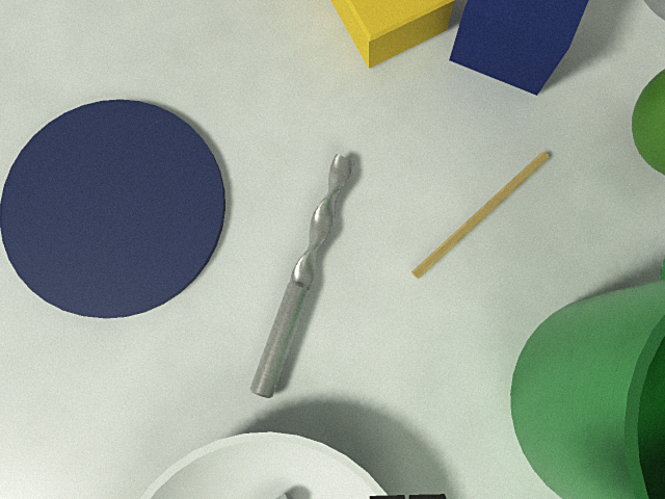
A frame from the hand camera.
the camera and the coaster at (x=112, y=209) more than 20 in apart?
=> no
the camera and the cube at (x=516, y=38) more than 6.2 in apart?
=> yes
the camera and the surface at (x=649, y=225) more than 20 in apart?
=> no
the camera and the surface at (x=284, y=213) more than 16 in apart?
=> no
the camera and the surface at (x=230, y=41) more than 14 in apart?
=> no
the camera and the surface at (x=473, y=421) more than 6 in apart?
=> yes
